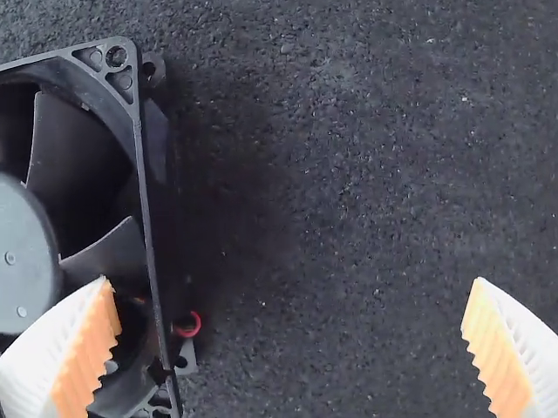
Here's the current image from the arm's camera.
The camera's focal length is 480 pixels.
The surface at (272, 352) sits 138 mm from the camera.
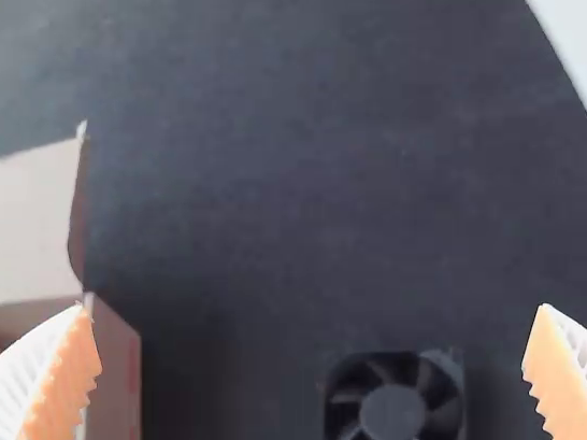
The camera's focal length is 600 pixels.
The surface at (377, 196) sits 484 mm from the camera.
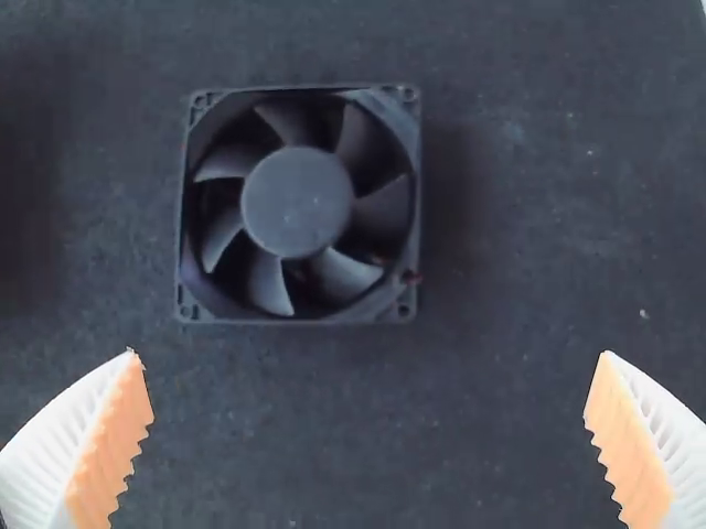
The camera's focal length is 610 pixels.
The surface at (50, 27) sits 262 mm from the camera.
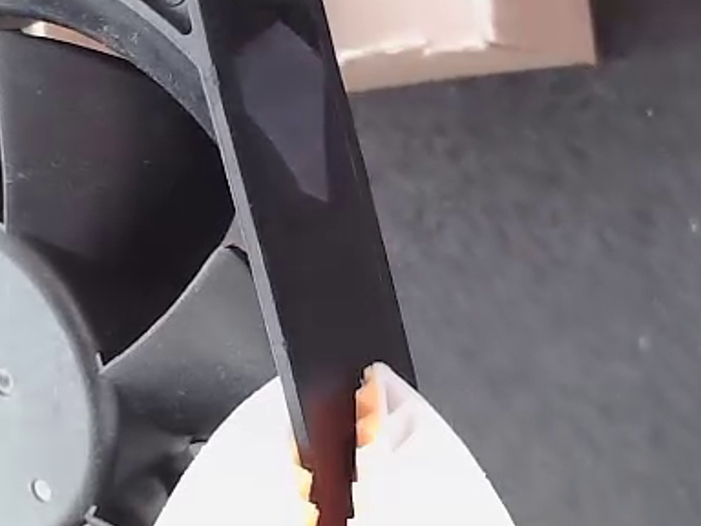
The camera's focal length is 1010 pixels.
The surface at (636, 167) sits 326 mm from the camera.
